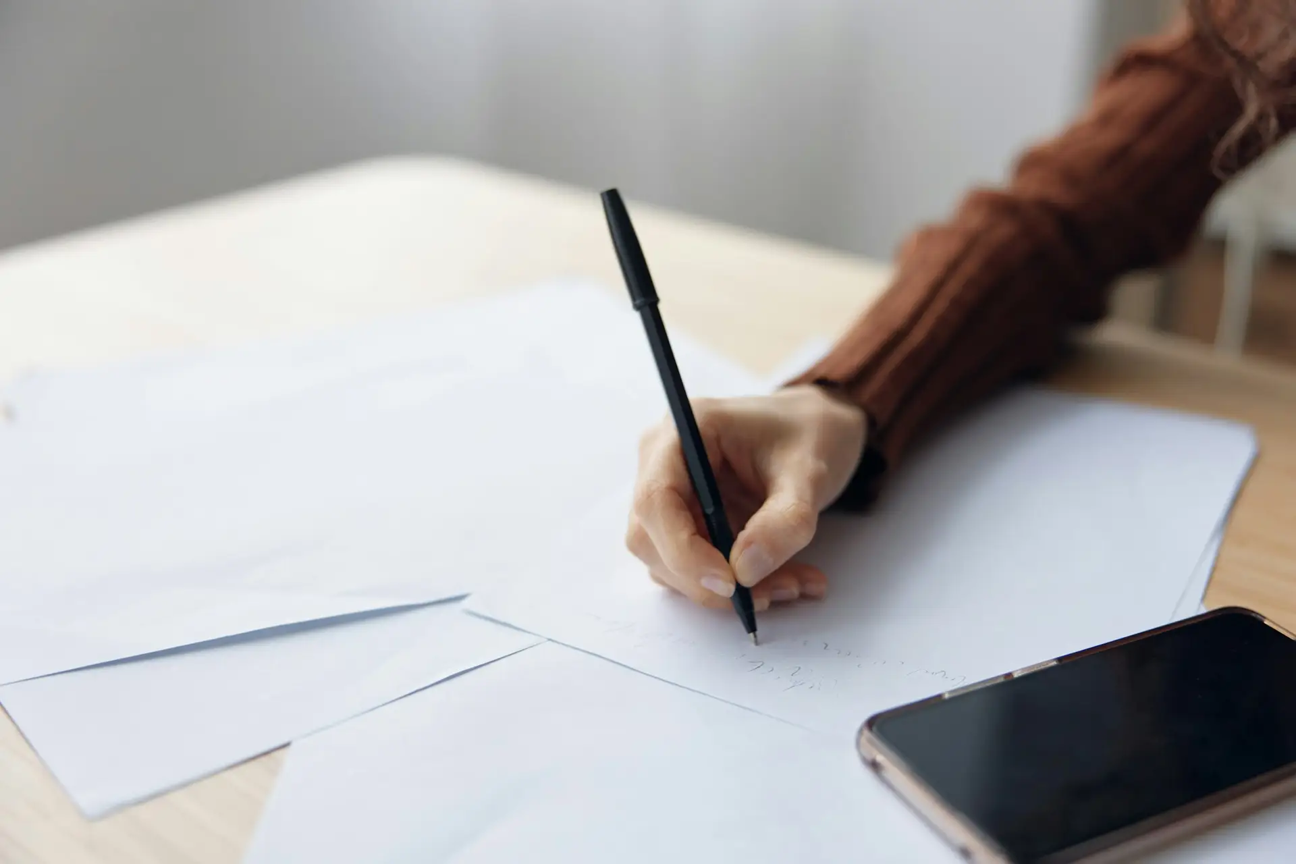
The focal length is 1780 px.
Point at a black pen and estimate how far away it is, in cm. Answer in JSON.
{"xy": [677, 395], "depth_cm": 53.7}
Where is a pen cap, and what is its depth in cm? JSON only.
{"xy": [629, 250], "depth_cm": 54.5}
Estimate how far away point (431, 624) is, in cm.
53.5
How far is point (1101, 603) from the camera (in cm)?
52.8
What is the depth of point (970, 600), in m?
0.534
